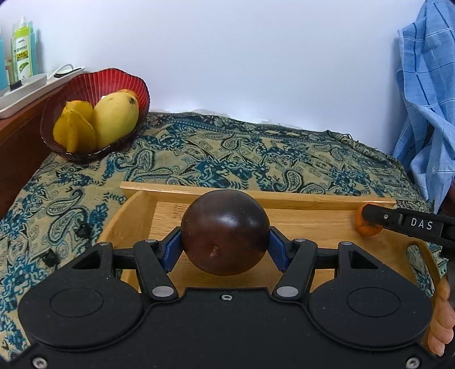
To reach the red basket at [89, 87], which is stationary, would the wooden tray at [153, 209] move closer to the camera or farther from the camera?
=> Farther
Down or up: in the picture, where is the red basket at [89, 87] compared with the round dark brown fruit at [225, 226]?
=> Up
hey, in this photo is the round dark brown fruit at [225, 226] on the left or right side of the wooden tray at [153, 209]?
=> Right
To bring the round dark brown fruit at [225, 226] to the red basket at [89, 87], should the robot move it toward the left or the right side of the image?
=> Left
Which vertical direction in the frame gets the wooden tray at [153, 209] over to the red basket at [89, 87]?
=> Up
Does the round dark brown fruit at [225, 226] come in narrower than 4 centimetres?
=> No
How does the red basket at [89, 87] compare with the round dark brown fruit at [225, 226] in distance from the camera? Answer farther or closer.
=> Farther
